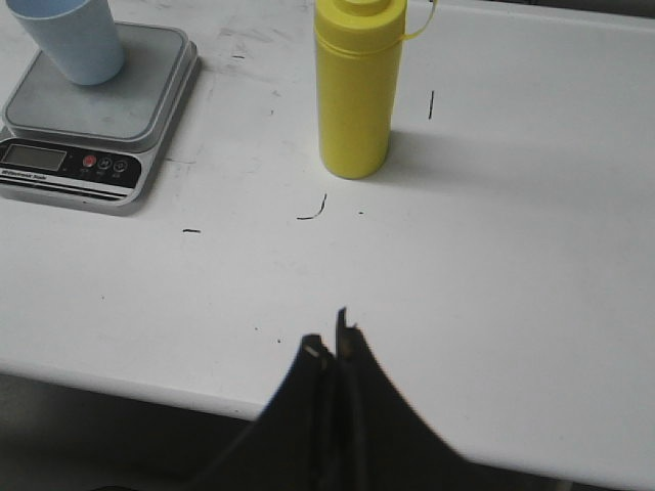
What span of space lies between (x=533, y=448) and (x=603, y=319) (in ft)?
0.380

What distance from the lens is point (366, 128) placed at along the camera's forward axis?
397 mm

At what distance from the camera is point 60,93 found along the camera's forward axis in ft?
1.514

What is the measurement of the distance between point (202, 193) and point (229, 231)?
0.048 meters

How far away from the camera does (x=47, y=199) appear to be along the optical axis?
1.446 feet

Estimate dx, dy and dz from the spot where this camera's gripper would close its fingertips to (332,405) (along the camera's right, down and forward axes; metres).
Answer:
(-0.002, 0.000, -0.023)

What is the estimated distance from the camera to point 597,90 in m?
0.505

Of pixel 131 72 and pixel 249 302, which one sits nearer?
pixel 249 302

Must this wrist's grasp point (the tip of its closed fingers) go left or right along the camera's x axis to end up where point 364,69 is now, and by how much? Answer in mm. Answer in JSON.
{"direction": "right", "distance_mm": 24}

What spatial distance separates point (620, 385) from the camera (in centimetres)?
36.2

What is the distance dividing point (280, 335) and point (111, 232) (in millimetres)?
174

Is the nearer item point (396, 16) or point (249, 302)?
point (396, 16)

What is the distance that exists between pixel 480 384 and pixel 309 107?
11.72 inches

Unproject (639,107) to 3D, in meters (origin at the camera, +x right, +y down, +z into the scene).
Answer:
(0.305, -0.122, 0.493)

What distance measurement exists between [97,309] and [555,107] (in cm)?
45.2

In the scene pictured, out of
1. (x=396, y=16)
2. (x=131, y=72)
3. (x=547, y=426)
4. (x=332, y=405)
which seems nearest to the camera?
(x=332, y=405)

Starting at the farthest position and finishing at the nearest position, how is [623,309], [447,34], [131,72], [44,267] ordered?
[447,34] > [131,72] > [44,267] > [623,309]

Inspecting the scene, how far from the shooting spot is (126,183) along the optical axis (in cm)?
43.3

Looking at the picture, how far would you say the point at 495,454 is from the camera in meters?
0.342

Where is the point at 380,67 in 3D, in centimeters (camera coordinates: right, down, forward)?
(3.8, -11.3, 34.2)

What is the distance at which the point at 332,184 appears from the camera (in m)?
0.455

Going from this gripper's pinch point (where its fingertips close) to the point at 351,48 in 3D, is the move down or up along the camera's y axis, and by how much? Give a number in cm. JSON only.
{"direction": "up", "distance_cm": 15.2}

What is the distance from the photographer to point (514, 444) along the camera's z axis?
13.55 inches

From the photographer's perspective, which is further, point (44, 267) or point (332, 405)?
point (44, 267)

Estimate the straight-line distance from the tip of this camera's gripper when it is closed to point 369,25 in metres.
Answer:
0.258

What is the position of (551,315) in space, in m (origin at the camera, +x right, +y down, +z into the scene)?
(0.174, 0.063, 0.389)

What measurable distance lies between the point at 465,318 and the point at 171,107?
0.322 metres
